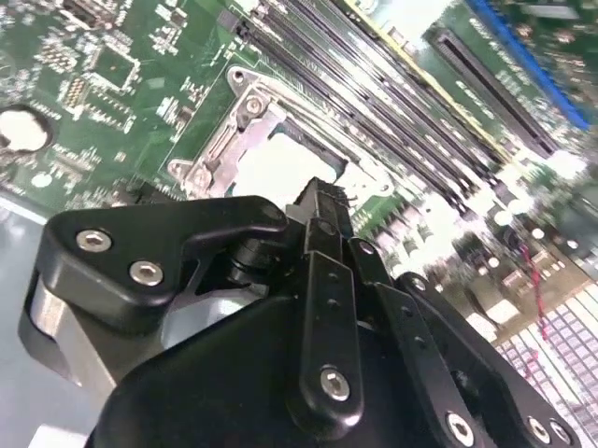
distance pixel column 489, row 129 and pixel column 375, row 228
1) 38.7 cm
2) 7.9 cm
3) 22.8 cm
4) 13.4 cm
2
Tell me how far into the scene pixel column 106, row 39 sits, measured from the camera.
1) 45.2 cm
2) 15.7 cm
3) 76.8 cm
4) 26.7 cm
2
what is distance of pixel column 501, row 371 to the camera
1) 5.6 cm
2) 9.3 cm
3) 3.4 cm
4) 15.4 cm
2
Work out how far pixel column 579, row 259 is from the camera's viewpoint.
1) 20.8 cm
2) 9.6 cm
1
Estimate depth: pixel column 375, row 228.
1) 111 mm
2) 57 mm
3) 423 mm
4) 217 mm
4
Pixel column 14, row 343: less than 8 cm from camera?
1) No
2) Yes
1
